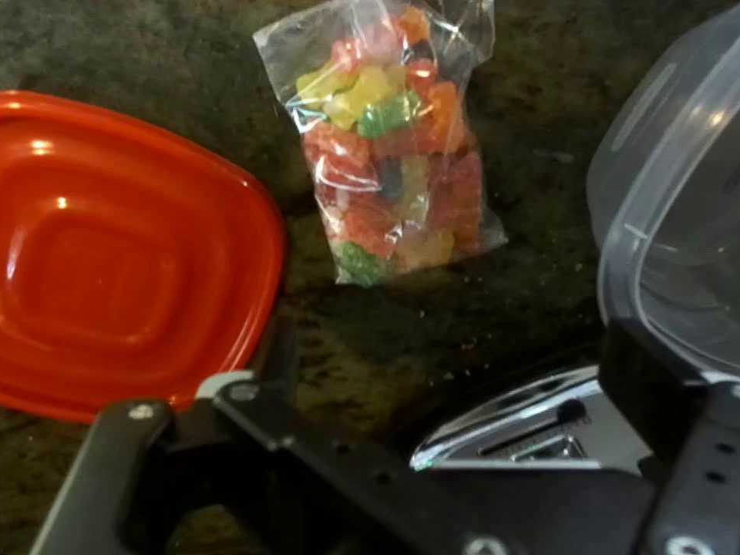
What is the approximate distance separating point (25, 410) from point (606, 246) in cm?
27.2

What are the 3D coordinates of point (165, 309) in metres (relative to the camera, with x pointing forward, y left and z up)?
(0.268, 0.099, -0.015)

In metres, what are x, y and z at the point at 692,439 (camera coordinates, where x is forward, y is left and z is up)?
(0.096, -0.053, -0.027)

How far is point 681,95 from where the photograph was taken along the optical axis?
192 mm

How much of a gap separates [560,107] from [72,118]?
0.685 ft

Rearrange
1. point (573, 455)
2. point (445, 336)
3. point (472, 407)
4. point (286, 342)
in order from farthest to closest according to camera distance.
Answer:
point (445, 336) → point (472, 407) → point (573, 455) → point (286, 342)

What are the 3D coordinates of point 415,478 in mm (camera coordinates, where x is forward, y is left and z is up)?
(84, -7, -30)

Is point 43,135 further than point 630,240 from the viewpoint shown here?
Yes

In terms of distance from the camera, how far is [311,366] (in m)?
0.31

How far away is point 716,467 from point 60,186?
242 millimetres

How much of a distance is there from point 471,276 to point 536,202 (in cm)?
4.9

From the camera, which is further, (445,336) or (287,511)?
(445,336)

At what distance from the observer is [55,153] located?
0.737 feet

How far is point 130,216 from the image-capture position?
24.4 centimetres

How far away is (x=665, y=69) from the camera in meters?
0.23

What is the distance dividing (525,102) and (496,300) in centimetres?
10.3

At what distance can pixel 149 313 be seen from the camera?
10.52 inches

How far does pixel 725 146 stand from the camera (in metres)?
0.28

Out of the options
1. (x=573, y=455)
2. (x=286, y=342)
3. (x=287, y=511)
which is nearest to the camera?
(x=287, y=511)

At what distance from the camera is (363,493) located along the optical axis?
8.1 centimetres

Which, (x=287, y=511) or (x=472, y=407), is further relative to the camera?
(x=472, y=407)

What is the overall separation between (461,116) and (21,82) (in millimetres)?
183

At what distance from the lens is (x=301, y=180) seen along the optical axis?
0.26 m
